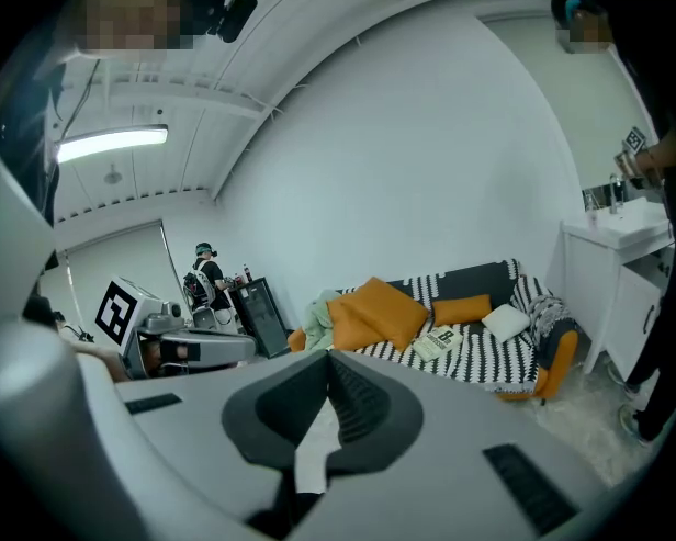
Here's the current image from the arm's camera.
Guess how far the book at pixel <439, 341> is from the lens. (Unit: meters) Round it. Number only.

0.80

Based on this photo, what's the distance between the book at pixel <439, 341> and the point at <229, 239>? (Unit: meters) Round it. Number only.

3.27

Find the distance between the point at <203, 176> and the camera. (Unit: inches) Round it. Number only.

81

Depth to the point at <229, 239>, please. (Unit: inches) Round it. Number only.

105

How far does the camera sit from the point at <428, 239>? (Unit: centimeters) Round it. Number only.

109

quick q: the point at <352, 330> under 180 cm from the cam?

yes

